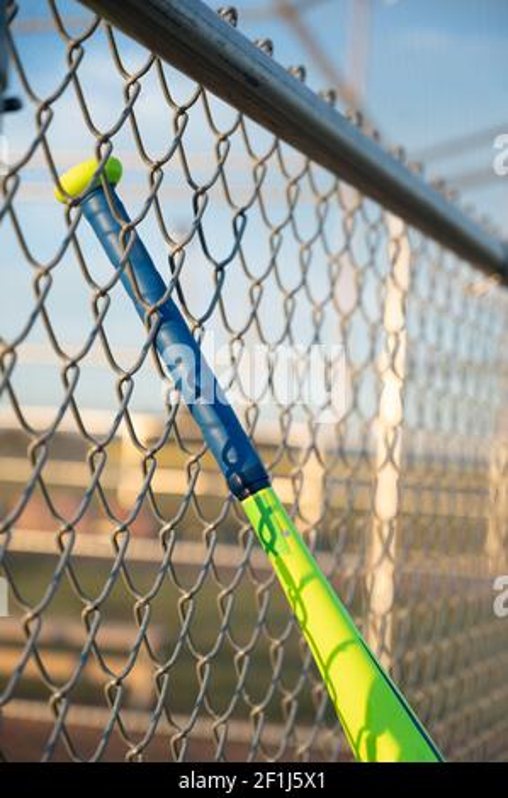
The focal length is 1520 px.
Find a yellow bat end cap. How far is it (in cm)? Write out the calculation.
Position in the image: (87, 177)
Edges: (55, 191), (121, 163)
Span in pixels = √((121 - 55)² + (191 - 163)²) = 72 px
Real span ≈ 4.9 cm
Distance from the camera = focal length · real span / span in pixels = 1520 · 4.9 / 72 = 103.4 cm
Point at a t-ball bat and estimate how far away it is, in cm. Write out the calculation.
Position in the image: (255, 494)
Edges: (82, 163), (403, 759)
Span in pixels = √((403 - 82)² + (759 - 163)²) = 677 px
Real span ≈ 49.3 cm
Distance from the camera = focal length · real span / span in pixels = 1520 · 49.3 / 677 = 110.7 cm
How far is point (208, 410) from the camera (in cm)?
111.3
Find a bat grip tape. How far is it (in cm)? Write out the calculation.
Position in the image: (177, 350)
Edges: (92, 191), (255, 493)
Span in pixels = √((255 - 92)² + (493 - 191)²) = 343 px
Real span ≈ 25.1 cm
Distance from the camera = focal length · real span / span in pixels = 1520 · 25.1 / 343 = 111.2 cm
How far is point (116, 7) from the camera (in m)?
1.03
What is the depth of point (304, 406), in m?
1.48
